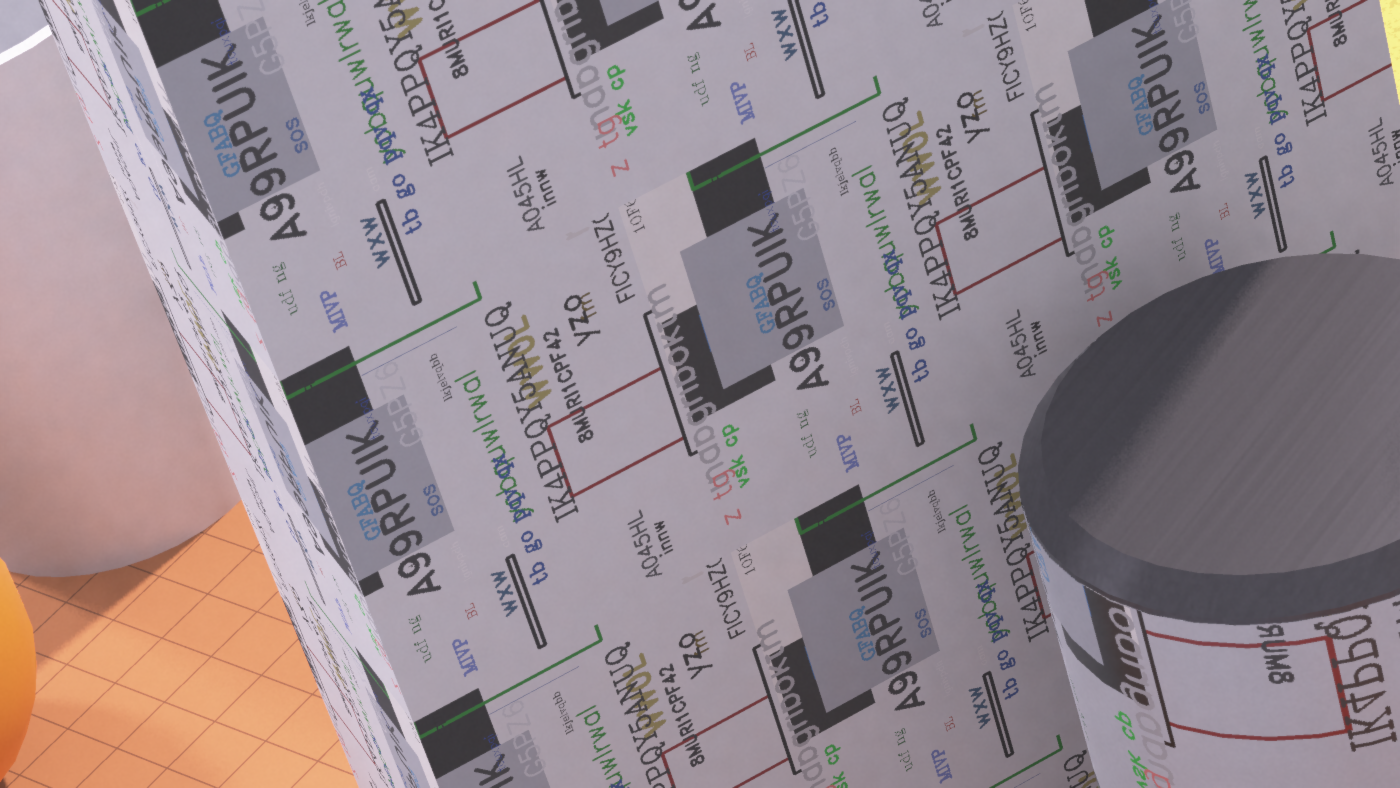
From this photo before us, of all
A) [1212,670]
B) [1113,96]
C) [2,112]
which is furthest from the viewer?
[2,112]

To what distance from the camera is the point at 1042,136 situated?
64.2 cm

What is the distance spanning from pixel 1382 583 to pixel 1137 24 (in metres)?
0.09

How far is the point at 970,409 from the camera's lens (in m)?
0.66

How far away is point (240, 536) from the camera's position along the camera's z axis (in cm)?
83.7

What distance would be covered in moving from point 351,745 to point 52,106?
0.13 m

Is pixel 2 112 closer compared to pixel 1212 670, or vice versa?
pixel 1212 670

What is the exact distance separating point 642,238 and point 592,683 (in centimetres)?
7.0

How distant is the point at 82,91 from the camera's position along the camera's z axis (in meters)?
0.64

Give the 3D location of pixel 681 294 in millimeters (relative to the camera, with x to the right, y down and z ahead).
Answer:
(-2, -13, 626)

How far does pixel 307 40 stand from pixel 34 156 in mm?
204

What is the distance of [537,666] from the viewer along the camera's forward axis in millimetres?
646

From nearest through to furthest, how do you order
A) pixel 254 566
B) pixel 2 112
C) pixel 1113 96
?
pixel 1113 96
pixel 2 112
pixel 254 566

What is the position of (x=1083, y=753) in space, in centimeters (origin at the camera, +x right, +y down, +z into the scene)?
(5.8, 5.4, 70.2)

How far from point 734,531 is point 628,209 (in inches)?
2.26

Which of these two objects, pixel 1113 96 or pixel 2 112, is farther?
pixel 2 112

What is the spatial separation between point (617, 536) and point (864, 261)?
0.168ft

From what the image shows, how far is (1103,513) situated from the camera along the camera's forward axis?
2.000 feet

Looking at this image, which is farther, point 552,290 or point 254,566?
point 254,566

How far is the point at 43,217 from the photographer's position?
2.569 ft

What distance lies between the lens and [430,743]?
643 millimetres

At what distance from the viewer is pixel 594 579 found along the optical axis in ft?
2.11

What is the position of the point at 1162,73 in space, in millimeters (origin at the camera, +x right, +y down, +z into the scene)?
(64, -45, 646)
